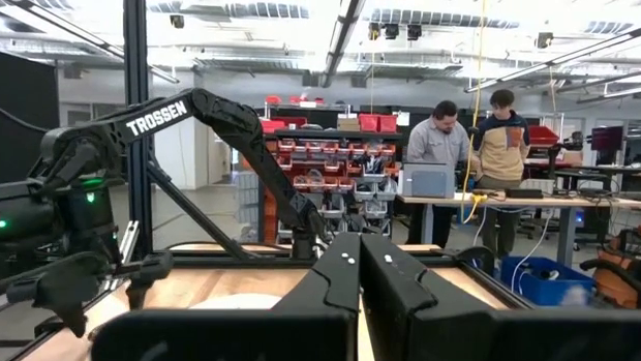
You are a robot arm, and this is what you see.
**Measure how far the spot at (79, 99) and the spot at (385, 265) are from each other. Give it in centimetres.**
568.6

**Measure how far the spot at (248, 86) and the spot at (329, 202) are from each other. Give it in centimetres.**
306.5

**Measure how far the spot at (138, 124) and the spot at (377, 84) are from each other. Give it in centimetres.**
456.7

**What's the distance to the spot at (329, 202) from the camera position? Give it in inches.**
88.7

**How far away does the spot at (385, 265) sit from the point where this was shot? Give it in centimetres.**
7.8

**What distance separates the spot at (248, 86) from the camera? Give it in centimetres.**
472.0

